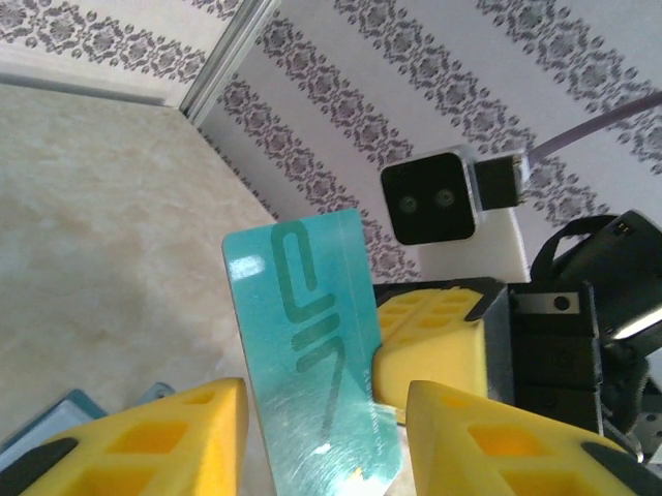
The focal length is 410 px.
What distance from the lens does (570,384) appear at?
16.0cm

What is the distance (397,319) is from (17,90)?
1.873ft

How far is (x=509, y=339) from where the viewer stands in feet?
0.506

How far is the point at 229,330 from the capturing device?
460mm

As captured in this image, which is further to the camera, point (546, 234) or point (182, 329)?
point (546, 234)

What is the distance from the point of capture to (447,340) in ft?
0.412

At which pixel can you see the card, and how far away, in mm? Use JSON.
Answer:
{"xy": [305, 331], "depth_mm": 100}

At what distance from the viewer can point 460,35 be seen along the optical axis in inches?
23.64

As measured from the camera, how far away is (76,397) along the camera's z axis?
0.986ft

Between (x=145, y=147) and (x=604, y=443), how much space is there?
0.636 m

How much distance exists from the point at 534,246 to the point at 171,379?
0.536 m

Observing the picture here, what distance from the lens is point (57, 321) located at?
1.099 feet

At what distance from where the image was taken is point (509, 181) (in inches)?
7.16

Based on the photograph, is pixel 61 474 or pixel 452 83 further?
pixel 452 83

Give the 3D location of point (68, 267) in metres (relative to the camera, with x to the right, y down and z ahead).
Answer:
(-0.238, 0.015, 0.376)

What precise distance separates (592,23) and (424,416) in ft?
2.161

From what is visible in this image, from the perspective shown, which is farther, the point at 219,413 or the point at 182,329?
the point at 182,329

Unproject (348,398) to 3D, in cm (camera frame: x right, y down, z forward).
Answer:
(0.7, 4.0, 11.1)
